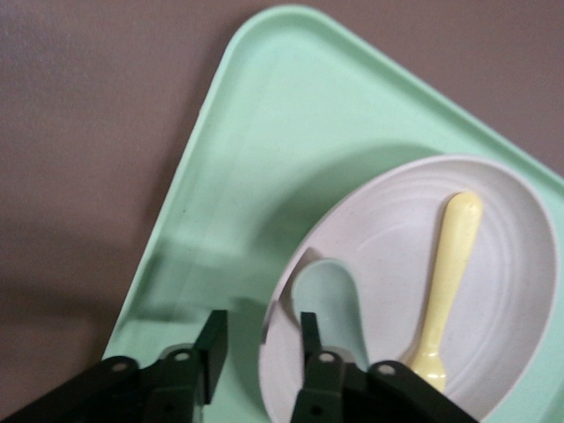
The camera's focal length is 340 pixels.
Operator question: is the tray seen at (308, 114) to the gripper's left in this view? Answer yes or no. no
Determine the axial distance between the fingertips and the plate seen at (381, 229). Depth-wise, along the approach, the plate seen at (381, 229) lies in front of the fingers by 2 centimeters.
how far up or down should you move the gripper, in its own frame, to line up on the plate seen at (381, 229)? In gripper coordinates, the vertical correction needed to align with the plate seen at (381, 229) is 5 centimeters up.
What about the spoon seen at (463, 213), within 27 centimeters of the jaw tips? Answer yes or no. yes
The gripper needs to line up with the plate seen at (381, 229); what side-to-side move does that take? The horizontal offset in the image from the tool tip to the plate seen at (381, 229) is 6 centimeters to the right.
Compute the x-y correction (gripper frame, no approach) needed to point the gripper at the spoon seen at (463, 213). The in-plane displacement from the gripper axis to the spoon seen at (463, 213) amounts to 11 centimeters to the right and 6 centimeters up.
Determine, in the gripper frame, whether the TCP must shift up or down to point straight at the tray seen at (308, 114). For pointing at the tray seen at (308, 114), the required vertical shift in the gripper frame is up.
